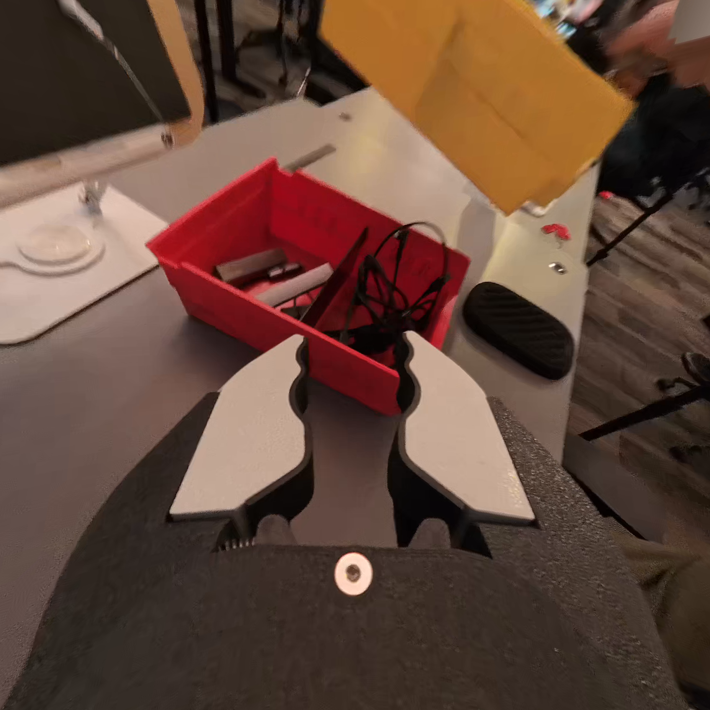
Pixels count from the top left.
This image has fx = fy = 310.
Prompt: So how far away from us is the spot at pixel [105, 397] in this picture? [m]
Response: 0.291 m

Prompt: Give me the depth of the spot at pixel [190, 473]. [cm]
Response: 6.8 cm

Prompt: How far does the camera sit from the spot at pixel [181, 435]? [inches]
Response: 3.1 in

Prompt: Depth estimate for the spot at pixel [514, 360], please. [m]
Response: 0.461 m

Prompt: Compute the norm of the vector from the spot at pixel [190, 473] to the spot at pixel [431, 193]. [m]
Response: 0.722 m

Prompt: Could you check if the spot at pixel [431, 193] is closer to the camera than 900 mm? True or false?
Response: true

